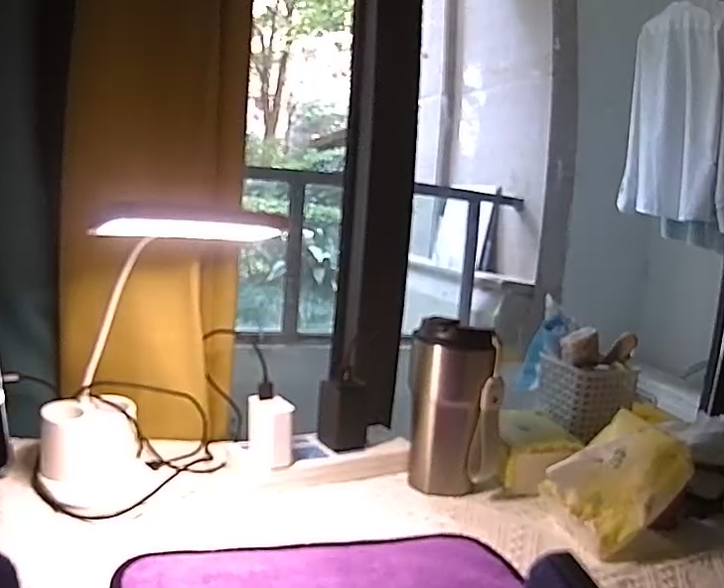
the spot at column 715, row 489 depth ... 55.9 cm
farthest of the spot at column 350, row 288 and the spot at column 544, row 142 ... The spot at column 544, row 142
the spot at column 307, row 175 vs the spot at column 647, row 546 depth delta ... 165.9 cm
the spot at column 202, row 344 range from camera ... 56.8 cm
the spot at column 435, row 241 distance from lens ... 277.0 cm
